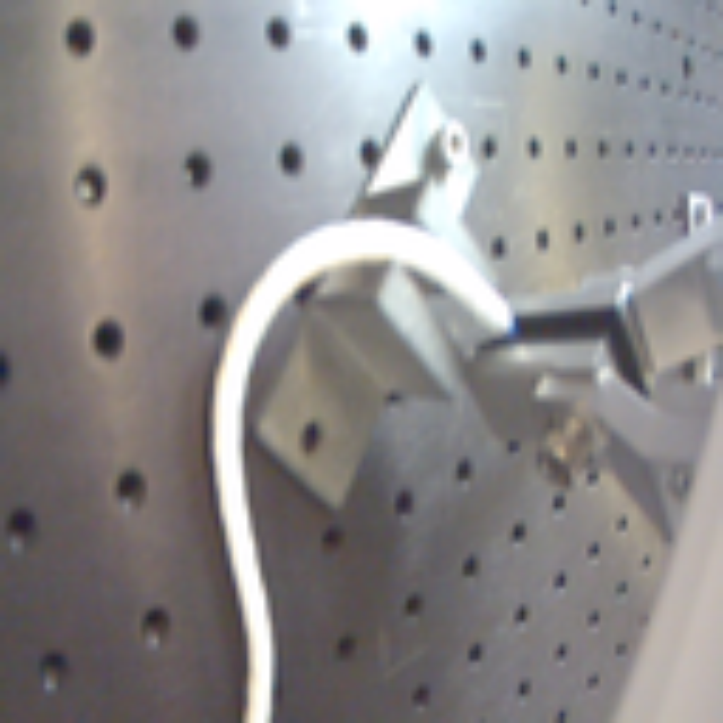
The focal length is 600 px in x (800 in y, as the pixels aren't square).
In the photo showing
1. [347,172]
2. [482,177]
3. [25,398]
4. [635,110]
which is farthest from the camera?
[635,110]

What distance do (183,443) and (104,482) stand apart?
0.061ft

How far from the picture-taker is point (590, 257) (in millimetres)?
216

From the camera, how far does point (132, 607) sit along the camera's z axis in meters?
0.116

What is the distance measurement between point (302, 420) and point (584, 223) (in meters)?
0.133

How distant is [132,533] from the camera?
0.116 m

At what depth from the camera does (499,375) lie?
0.123 m

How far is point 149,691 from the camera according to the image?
11.8 centimetres

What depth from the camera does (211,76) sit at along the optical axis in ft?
0.404

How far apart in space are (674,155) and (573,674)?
196 mm

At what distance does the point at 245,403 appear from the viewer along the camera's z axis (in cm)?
13.2

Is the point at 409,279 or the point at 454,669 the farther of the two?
the point at 454,669

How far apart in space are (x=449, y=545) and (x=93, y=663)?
0.104 metres

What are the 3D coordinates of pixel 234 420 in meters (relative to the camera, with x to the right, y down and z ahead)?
(-0.027, 0.008, 0.120)

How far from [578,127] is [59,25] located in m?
0.180

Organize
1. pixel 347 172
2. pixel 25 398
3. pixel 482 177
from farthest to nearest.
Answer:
pixel 482 177 > pixel 347 172 > pixel 25 398

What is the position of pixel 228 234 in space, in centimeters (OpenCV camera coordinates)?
(-3.0, -2.2, 12.8)

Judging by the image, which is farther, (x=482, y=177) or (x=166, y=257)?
(x=482, y=177)

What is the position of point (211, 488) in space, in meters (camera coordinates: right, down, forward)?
(-0.034, 0.020, 0.127)

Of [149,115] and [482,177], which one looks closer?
[149,115]

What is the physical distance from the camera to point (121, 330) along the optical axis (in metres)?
0.115

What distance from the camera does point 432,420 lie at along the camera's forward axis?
0.546 feet

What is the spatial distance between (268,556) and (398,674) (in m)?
0.054
